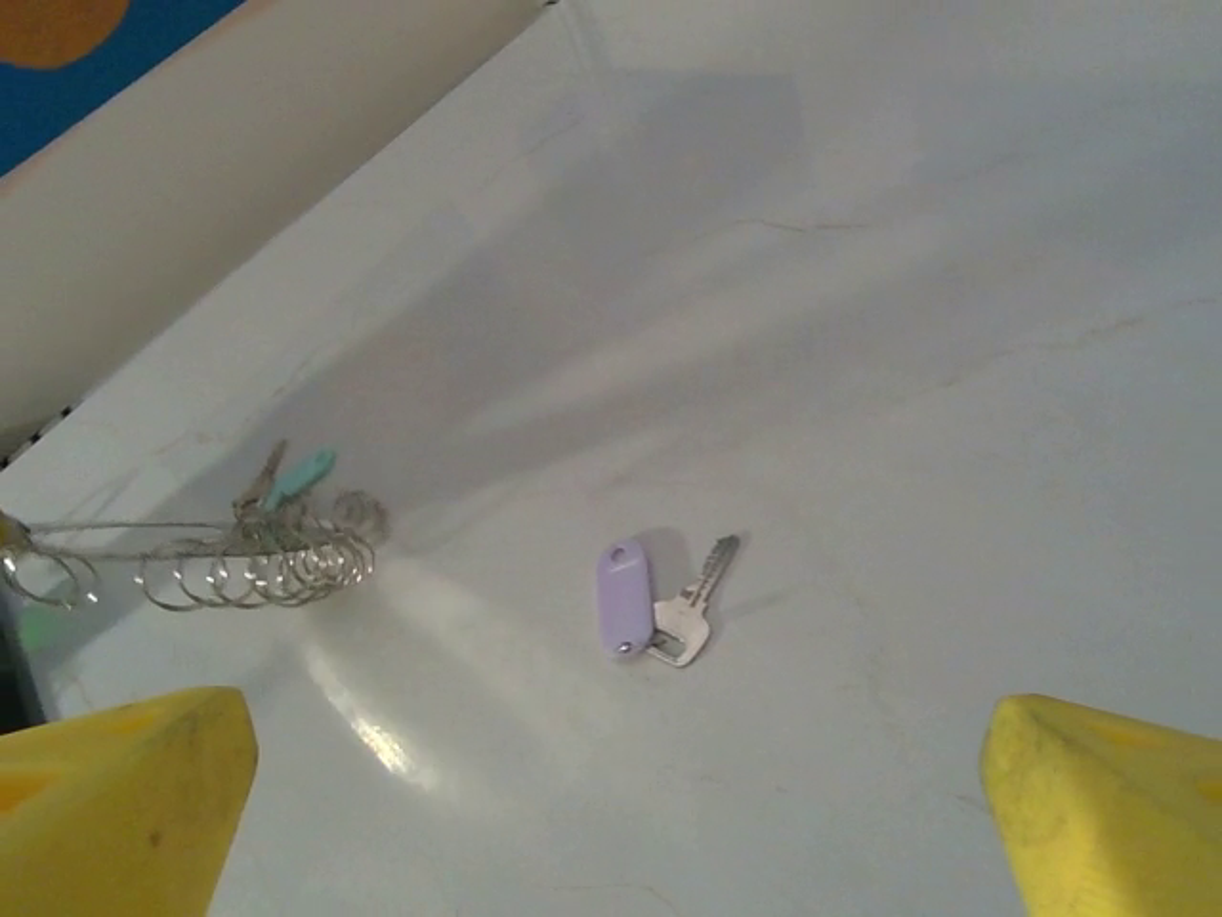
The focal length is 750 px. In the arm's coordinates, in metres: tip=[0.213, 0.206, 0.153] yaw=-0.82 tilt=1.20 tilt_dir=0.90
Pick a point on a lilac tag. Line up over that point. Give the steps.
Lilac tag: at (625, 595)
Going straight down, the gripper lands: below the picture
Offset right in the picture ≈ -0.050 m
Offset up in the picture ≈ 0.105 m
Picture right, in the arm's axes = (cos(yaw), sin(yaw)) = (cos(-0.82), sin(-0.82)) = (0.682, -0.731)
Picture up, in the arm's axes = (-sin(yaw), cos(yaw)) = (0.731, 0.682)
Move = offset right × picture right + offset up × picture up = -0.050 × (0.682, -0.731) + 0.105 × (0.731, 0.682) = (0.043, 0.108) m
Goal = tip + move = (0.213, 0.206) + (0.043, 0.108) = (0.256, 0.314) m
Distance to move = √(0.043² + 0.108²) = 0.116 m
Lined up before moving (within 0.02 m)? 0.116 ≥ 0.02, so no
